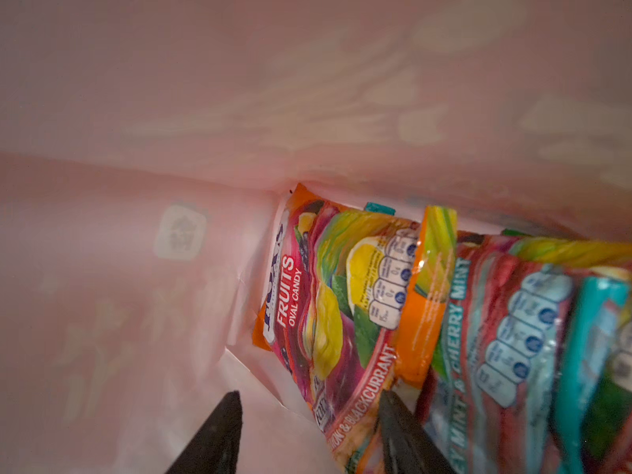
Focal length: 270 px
Q1. The orange packet @ (303,295): how far in front of the fingers, along the direction the hand points?
A1. 60 mm

Q2. Are my fingertips within 100 mm of the cherry mint packet @ (497,328)? (yes/no)
A2. yes

Q3. Would the gripper have to move left or right to meet the teal packet @ (595,324)?
A3. right

Q4. how far is the orange packet @ (303,295) off the gripper centerline, left or right?
A4. left: 1 mm

Q5. To aim the TCP right at the teal packet @ (595,324), is that up or down in the image?
A5. up

